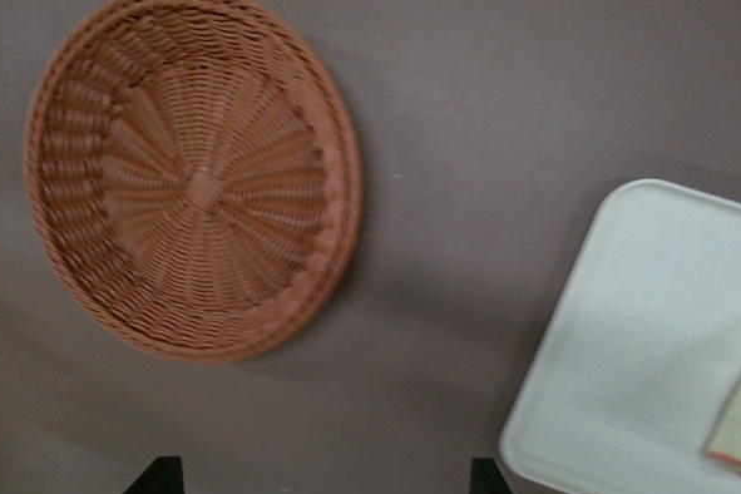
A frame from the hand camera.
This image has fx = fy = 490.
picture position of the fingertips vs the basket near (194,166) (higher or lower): lower
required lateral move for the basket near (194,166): left
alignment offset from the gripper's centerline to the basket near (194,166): left by 138mm, up by 131mm
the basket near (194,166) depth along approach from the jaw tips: 291mm
